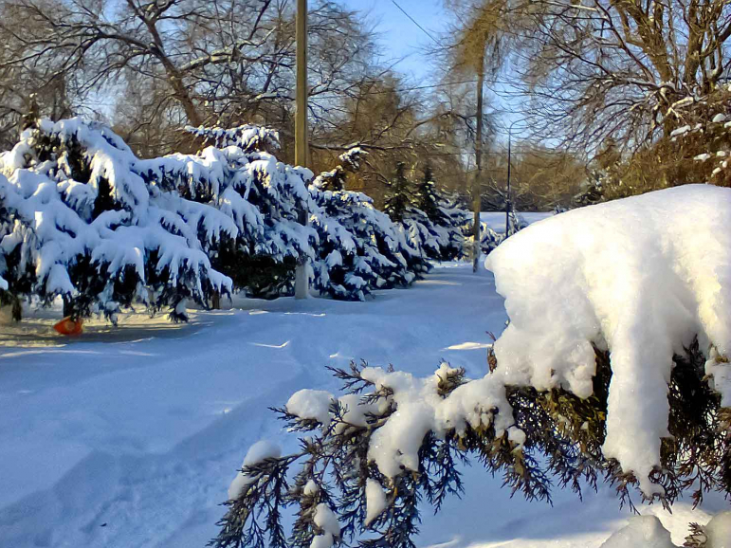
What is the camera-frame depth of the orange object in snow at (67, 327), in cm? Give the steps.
Opposite edges: (53, 326), (82, 326)
Real span parallel to the image plane ≈ 34.6 cm
Apparent span = 82 - 53 = 29 px
Focal length ≈ 670 px
Distance from the camera = focal length × real span / apparent span = 670 × 34.6 / 29 = 799.4 cm
